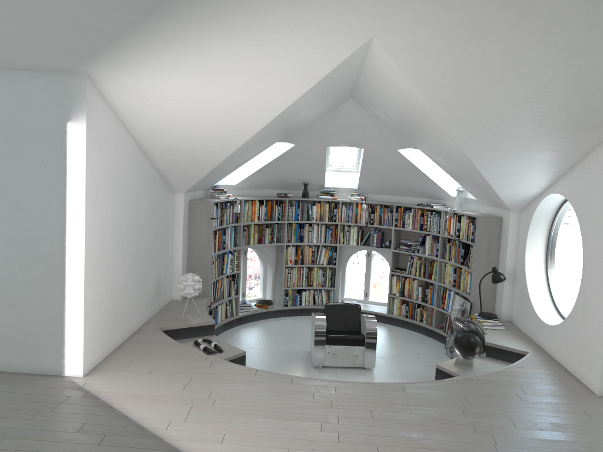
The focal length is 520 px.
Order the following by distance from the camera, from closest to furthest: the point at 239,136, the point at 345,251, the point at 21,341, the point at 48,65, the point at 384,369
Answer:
the point at 48,65, the point at 21,341, the point at 239,136, the point at 384,369, the point at 345,251

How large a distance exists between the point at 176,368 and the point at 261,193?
174 inches

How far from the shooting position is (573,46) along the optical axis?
142 inches

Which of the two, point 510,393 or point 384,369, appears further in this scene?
point 384,369

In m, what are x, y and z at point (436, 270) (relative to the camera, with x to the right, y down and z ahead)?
(2.13, 0.95, 8.22)

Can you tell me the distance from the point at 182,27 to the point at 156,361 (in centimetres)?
310

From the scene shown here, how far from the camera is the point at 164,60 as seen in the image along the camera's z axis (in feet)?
13.4

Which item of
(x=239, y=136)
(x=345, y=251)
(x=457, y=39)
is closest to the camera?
(x=457, y=39)

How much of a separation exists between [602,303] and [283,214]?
5.15 meters

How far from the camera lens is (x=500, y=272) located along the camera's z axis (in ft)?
21.9

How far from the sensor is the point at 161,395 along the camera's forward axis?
430 cm

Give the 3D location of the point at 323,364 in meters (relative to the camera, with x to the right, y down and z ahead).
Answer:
(0.29, 2.01, 6.79)

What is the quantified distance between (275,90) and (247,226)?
4312mm

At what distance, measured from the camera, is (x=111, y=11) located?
356 cm

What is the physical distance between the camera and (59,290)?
4.51m

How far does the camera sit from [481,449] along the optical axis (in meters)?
3.72

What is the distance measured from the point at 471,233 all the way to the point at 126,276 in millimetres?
4695

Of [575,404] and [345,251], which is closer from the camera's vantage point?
[575,404]

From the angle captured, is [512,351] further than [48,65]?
Yes

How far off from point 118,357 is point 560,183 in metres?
4.96

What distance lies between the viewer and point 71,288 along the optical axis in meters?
4.50

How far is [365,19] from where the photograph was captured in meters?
3.47

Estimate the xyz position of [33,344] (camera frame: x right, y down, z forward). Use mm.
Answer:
(-2347, 1170, 4567)
